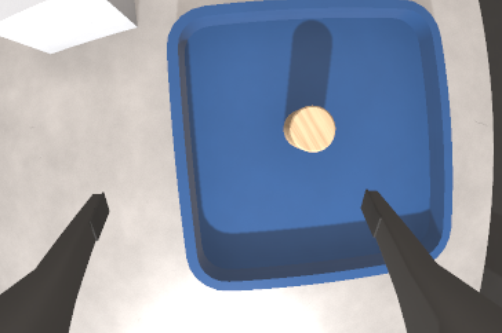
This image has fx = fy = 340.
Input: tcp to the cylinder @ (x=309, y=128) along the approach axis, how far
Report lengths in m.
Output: 0.071 m more.
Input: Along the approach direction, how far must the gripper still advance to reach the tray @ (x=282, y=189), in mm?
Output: Around 89 mm forward.
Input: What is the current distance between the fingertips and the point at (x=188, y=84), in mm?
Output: 133 mm away.
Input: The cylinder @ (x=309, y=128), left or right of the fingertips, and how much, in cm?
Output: About 4.5 cm to the right, I think.
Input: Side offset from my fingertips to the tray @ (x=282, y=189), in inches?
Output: It comes to 1.4 in to the right.
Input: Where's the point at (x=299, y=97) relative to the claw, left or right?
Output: Easy: right.
